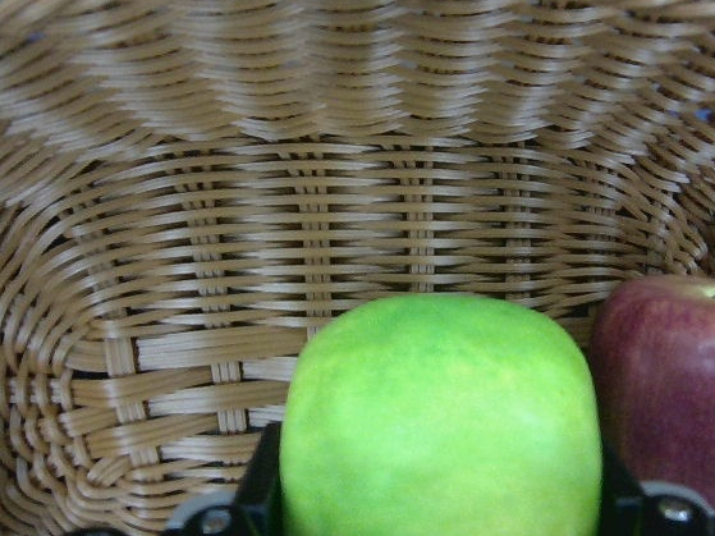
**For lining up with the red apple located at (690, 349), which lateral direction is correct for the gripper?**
right

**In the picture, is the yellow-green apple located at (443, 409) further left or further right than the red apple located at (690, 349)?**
left

